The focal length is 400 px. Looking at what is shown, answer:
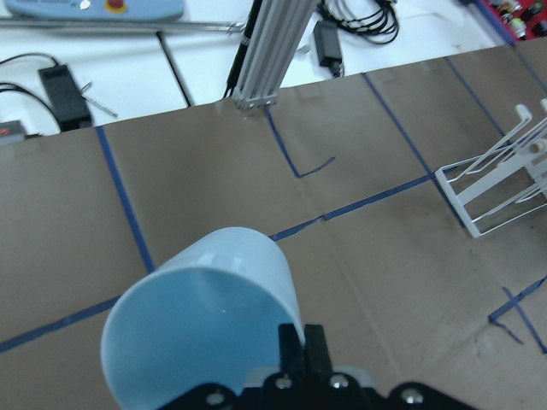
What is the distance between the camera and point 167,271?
148mm

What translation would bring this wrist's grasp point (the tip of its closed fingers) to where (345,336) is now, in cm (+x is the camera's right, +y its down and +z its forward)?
(7.8, 10.9, 35.1)

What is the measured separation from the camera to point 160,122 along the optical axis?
0.569 m

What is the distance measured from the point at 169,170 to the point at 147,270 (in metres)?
0.143

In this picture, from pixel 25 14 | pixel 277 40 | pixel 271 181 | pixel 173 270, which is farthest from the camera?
pixel 25 14

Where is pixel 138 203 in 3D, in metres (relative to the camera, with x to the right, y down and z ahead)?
(-0.175, -0.004, 0.508)

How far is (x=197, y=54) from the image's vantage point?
0.749m

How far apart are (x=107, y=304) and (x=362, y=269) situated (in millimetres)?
335

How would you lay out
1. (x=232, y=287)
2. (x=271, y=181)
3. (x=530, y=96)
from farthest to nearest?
(x=530, y=96) → (x=271, y=181) → (x=232, y=287)

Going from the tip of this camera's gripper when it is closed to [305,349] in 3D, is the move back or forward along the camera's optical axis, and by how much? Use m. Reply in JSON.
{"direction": "back", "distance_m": 0.024}

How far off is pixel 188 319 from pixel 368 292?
39.8 centimetres

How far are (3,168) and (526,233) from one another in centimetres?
80.7

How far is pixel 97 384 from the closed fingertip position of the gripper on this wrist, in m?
0.340

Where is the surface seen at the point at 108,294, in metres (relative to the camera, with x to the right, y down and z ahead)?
(-0.189, 0.100, 0.450)

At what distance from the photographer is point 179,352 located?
18.1 cm

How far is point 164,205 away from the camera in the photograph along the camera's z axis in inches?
20.38

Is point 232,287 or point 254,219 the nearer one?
point 232,287

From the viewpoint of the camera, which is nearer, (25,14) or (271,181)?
(271,181)

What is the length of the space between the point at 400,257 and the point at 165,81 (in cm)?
49.3

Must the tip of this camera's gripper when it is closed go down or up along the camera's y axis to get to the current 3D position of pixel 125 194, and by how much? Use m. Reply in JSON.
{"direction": "up", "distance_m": 0.073}

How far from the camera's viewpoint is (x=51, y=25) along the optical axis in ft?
2.086

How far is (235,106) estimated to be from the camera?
620 millimetres

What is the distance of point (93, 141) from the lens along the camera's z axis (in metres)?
0.527

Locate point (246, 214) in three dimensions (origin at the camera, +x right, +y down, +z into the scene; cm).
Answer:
(-4.0, 1.1, 54.7)

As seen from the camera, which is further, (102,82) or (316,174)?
(102,82)

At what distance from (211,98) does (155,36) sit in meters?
0.163

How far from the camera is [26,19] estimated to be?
61.6cm
